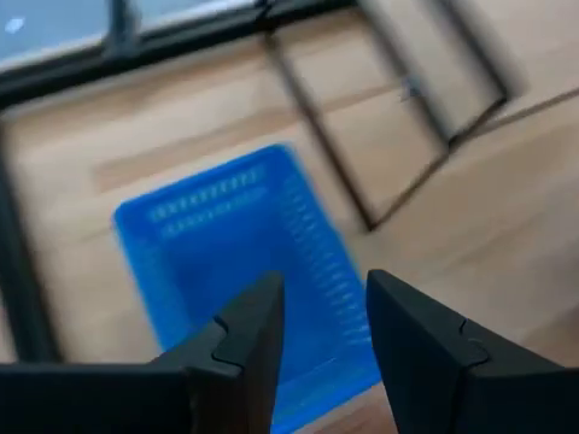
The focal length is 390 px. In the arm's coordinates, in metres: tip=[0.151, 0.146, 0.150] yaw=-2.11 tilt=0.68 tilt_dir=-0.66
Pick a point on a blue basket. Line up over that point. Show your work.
Blue basket: pixel (234, 261)
Going straight down, the gripper lands at: (288, 327)
Gap right in the image ~ -0.039 m
Gap up in the image ~ 0.046 m
Image right, in the arm's axes = (cos(yaw), sin(yaw)) = (cos(-2.11), sin(-2.11)) = (-0.513, -0.858)
Image up, in the arm's axes = (-sin(yaw), cos(yaw)) = (0.858, -0.513)
Move = gap right * image right + gap up * image up = -0.039 * (-0.513, -0.858) + 0.046 * (0.858, -0.513) = (0.059, 0.010) m
Target = tip + move = (0.151, 0.146) + (0.059, 0.010) = (0.210, 0.156) m
Distance to move = sqrt(0.059**2 + 0.010**2) = 0.060 m
Already lined up (within 0.02 m)? 0.060 >= 0.02, so no
